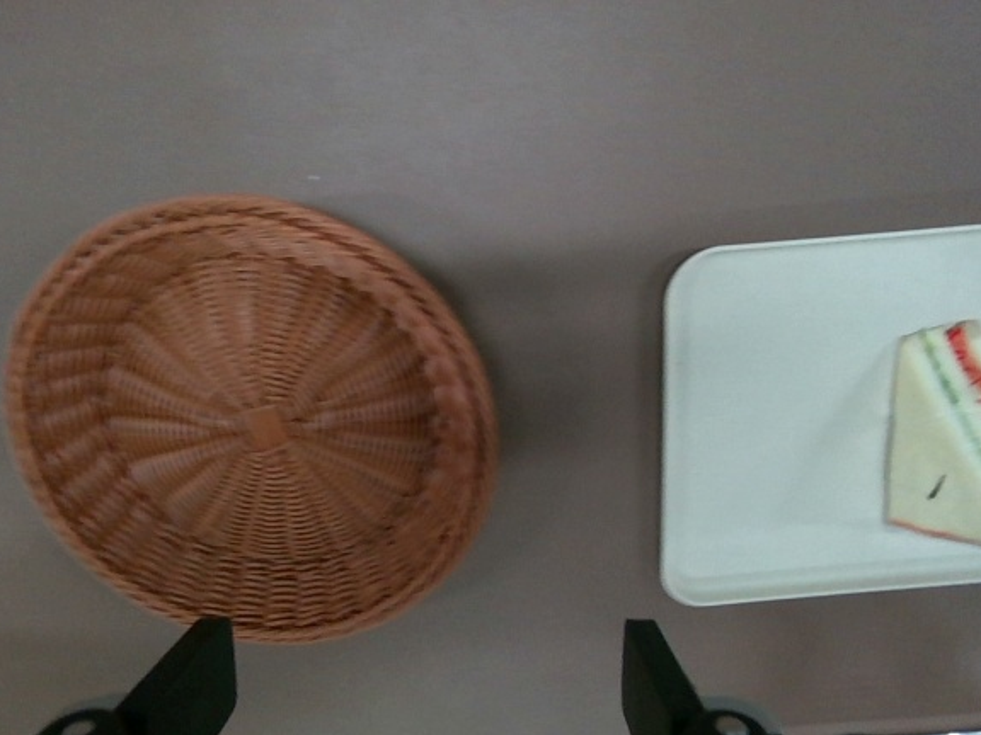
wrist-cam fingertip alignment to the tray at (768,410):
20.9 cm right and 0.9 cm up
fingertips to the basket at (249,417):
14.0 cm left, 0.7 cm up and 27.6 cm forward
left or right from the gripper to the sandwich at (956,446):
right
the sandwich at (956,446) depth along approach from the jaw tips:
23.6 cm
